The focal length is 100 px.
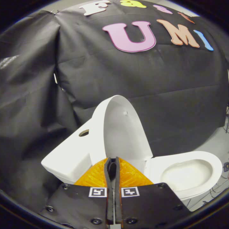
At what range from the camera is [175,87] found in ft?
1.82

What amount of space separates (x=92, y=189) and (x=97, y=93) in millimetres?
586

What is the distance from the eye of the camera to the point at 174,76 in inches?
20.94

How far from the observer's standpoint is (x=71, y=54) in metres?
0.51

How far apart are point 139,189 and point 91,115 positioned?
1.979ft

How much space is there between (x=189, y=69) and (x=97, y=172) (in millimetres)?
784

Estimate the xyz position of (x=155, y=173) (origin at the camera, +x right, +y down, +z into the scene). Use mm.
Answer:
(175, 284, 345)

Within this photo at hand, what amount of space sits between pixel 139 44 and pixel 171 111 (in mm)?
527

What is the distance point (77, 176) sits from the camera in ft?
0.48

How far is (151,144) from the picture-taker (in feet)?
2.32

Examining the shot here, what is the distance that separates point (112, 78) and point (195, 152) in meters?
0.64

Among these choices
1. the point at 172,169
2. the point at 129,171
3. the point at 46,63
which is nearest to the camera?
the point at 129,171

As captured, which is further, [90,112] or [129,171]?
[90,112]

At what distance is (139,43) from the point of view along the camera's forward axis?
1.549 ft

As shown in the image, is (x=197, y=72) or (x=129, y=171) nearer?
(x=129, y=171)

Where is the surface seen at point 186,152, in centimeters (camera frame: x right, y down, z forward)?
(67.0, 39.2, 73.3)

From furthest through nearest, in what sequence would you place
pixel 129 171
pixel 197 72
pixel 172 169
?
1. pixel 197 72
2. pixel 172 169
3. pixel 129 171

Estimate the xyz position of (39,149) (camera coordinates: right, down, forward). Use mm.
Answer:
(-295, 153, 311)

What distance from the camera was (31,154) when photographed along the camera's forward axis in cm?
26.6

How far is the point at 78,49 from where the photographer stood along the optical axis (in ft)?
1.66

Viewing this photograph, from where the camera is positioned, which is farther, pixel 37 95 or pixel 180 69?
pixel 180 69

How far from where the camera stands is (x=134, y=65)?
53.2cm

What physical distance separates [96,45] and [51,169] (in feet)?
2.30
